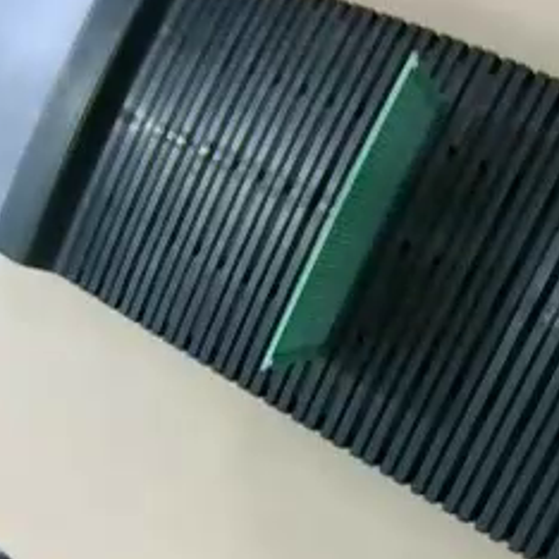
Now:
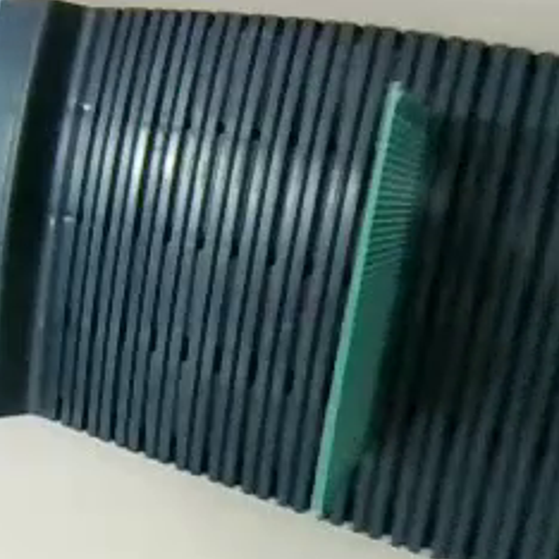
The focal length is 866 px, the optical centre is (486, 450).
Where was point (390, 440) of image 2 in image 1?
[341, 352]
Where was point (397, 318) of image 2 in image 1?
[374, 253]
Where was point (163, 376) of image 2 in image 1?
[175, 263]
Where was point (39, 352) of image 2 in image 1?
[78, 222]
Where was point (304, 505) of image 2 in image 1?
[260, 390]
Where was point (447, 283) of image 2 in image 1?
[420, 233]
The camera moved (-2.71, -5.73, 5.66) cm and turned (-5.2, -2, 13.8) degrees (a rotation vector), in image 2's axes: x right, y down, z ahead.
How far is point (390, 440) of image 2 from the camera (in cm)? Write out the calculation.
Same point in image 1: (341, 352)
Lens distortion: small
With the camera's turn undone = (341, 352) rotated by (5.2, 2, -13.8) degrees = (341, 307)
Parallax in y = 307 − 440 = -133 px
Pixels from centre = 307 − 450 = -143 px
Depth = (focal length × move down − pixels from centre × move ahead) / parallax = (866 × (-5.73) − (-143) × 5.66) / (-133) = (-4962.18 − (-809.38)) / (-133) = -4152.8 / (-133) = 31.2 cm
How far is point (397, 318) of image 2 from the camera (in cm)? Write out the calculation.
Same point in image 1: (374, 253)
Lens distortion: small
With the camera's turn undone = (374, 253) rotated by (5.2, 2, -13.8) degrees = (348, 200)
Parallax in y = 200 − 318 = -118 px
Pixels from centre = 200 − 450 = -250 px
Depth = (focal length × move down − pixels from centre × move ahead) / parallax = (866 × (-5.73) − (-250) × 5.66) / (-118) = (-4962.18 − (-1415)) / (-118) = -3547.18 / (-118) = 30.1 cm
